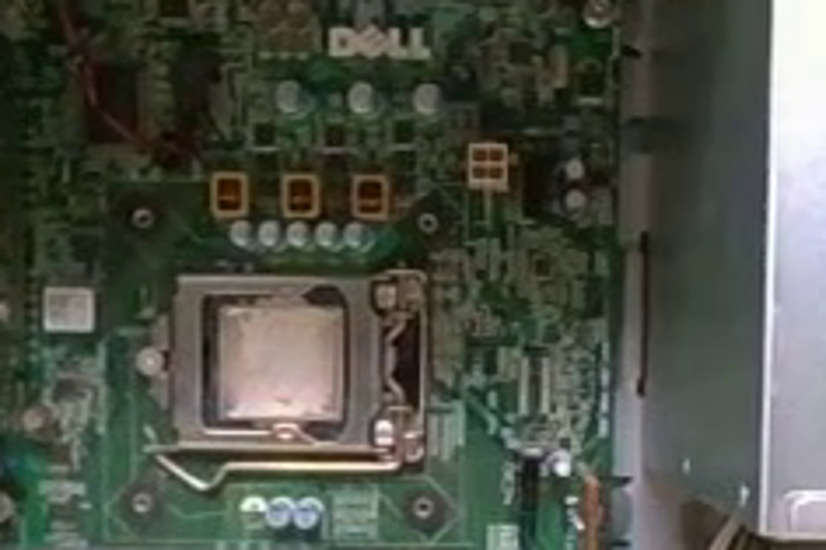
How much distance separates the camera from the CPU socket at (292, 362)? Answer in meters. 0.364 meters.
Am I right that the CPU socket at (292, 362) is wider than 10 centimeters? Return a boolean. False
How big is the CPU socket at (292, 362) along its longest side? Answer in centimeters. 6.8 centimeters.
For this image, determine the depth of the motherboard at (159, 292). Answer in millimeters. 369 millimeters.
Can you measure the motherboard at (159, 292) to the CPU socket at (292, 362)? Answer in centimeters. 4.1 centimeters.
